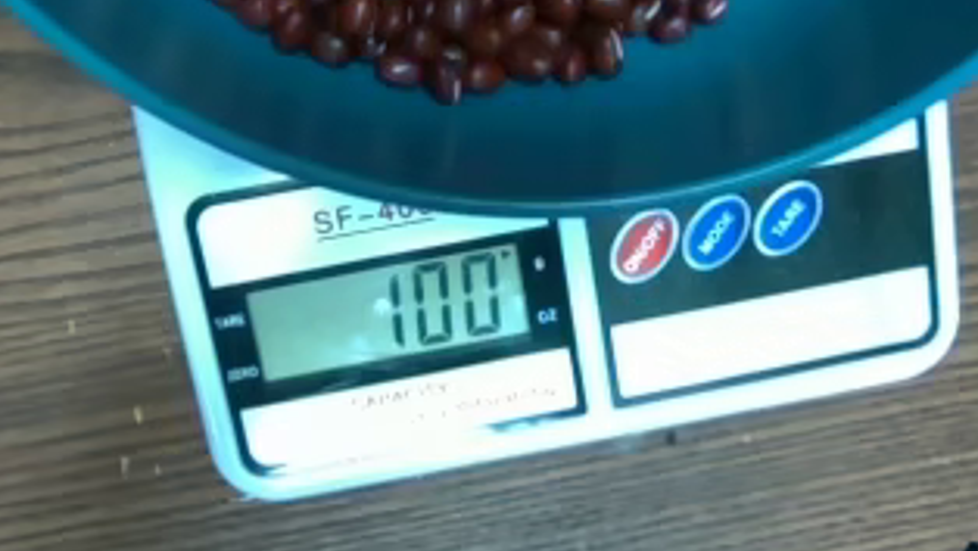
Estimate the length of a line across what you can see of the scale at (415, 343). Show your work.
Actual size ≈ 15.3 cm
Edge pixels: (178, 307), (953, 298)
Apparent size = √((953 - 178)² + (307 - 298)²) = 775 px
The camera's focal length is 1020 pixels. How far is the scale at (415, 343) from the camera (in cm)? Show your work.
Depth = focal length × actual size / apparent size = 1020 × 15.3 / 775 = 20.1 cm
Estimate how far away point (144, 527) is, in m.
0.213
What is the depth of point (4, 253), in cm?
20.7
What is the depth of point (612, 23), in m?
0.161
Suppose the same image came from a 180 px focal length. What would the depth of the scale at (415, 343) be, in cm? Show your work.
Depth = focal length × actual size / apparent size = 180 × 15.3 / 775 = 3.6 cm
